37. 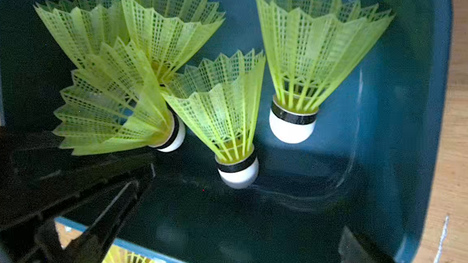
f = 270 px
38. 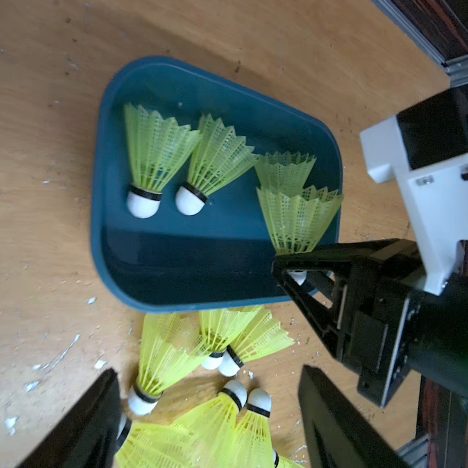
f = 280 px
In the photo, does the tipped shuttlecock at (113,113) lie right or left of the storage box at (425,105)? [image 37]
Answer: Left.
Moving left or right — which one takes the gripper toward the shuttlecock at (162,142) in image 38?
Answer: Left.
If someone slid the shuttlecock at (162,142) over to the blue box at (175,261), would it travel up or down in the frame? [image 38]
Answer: Down.
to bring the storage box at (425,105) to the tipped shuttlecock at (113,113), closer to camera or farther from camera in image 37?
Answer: Farther.
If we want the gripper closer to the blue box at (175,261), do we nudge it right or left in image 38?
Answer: Left.
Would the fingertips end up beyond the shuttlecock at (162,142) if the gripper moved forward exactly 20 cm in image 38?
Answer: Yep.
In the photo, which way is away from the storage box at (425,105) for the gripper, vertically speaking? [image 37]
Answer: Down.
